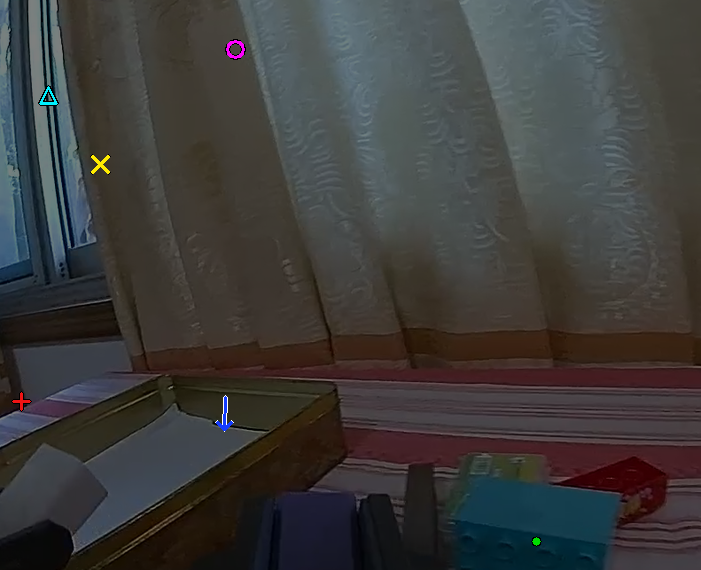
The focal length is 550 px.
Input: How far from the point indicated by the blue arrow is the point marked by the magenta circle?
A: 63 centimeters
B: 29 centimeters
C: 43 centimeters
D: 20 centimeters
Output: C
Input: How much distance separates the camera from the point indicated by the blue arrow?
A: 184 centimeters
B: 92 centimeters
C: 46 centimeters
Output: C
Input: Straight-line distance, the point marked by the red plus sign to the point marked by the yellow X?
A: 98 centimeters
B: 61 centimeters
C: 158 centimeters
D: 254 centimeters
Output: B
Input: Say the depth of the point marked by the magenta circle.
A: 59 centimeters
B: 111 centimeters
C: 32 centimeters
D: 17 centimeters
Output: A
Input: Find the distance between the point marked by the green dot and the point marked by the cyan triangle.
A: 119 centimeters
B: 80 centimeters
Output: A
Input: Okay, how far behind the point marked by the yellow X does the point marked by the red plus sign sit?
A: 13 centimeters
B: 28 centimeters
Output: B
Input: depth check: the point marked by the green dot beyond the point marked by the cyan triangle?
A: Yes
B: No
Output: B
